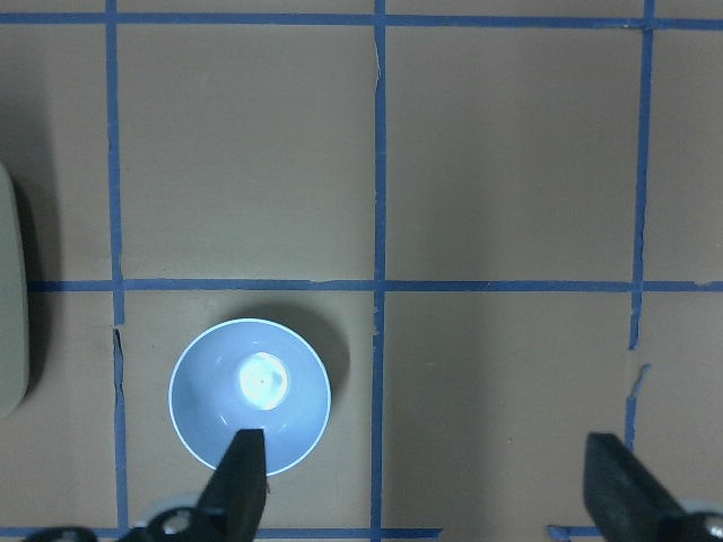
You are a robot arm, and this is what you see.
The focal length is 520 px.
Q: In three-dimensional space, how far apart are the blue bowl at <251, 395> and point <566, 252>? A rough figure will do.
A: approximately 32cm
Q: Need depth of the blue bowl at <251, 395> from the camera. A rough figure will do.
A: approximately 49cm
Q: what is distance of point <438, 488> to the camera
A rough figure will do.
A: approximately 50cm
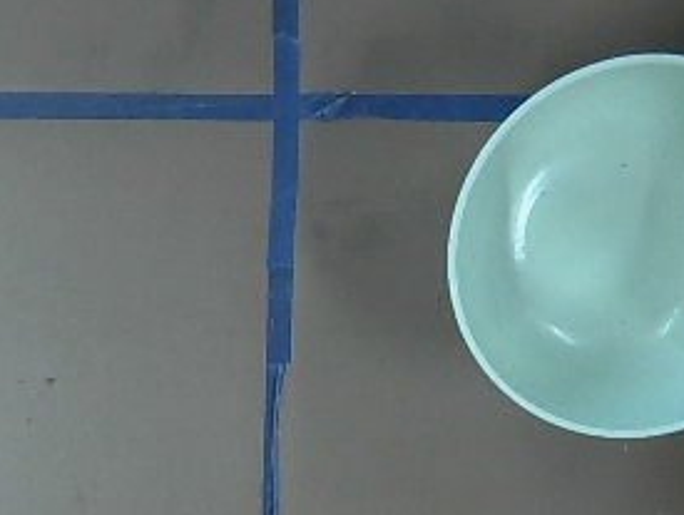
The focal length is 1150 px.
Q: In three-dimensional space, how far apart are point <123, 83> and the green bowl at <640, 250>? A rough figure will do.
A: approximately 22cm
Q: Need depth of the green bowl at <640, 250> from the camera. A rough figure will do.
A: approximately 47cm
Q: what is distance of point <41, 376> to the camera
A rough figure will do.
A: approximately 46cm
